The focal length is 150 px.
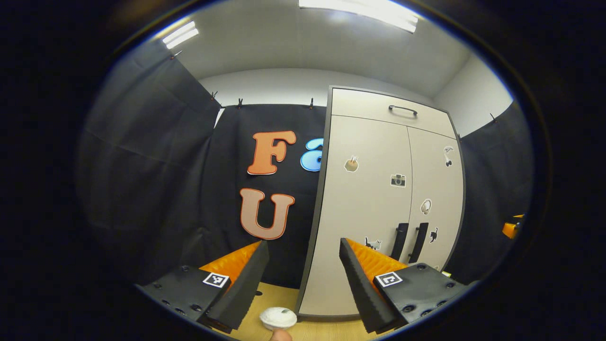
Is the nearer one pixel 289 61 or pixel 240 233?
pixel 240 233

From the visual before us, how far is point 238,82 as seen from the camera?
154.7 centimetres

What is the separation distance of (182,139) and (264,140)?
1.536 ft

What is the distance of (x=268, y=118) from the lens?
2.909 ft

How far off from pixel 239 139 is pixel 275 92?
990mm

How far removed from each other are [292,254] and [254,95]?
1.70 m

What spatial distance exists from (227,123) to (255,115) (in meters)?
0.20

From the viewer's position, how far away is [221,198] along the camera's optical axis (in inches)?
29.73

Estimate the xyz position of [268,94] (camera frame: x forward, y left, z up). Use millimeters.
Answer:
(1431, 365, 975)

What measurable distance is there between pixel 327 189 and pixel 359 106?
0.31 meters

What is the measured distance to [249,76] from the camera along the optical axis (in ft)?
5.15

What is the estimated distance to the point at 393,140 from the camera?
364 mm

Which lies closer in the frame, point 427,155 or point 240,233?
point 427,155

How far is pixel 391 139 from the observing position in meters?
0.37

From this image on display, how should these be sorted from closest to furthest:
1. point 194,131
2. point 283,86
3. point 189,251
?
1. point 189,251
2. point 194,131
3. point 283,86

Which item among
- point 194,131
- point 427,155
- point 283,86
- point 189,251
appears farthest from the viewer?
point 283,86

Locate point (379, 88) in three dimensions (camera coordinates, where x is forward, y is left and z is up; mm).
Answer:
(1521, -1029, 1271)

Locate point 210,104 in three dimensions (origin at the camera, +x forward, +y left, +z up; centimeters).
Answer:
(75.2, 58.4, 49.4)

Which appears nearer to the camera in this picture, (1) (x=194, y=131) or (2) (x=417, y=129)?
(2) (x=417, y=129)

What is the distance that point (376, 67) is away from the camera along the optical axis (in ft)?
4.61

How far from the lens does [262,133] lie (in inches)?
33.58

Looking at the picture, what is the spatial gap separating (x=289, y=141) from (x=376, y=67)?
1.89 m

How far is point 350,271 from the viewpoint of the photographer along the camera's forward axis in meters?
0.09
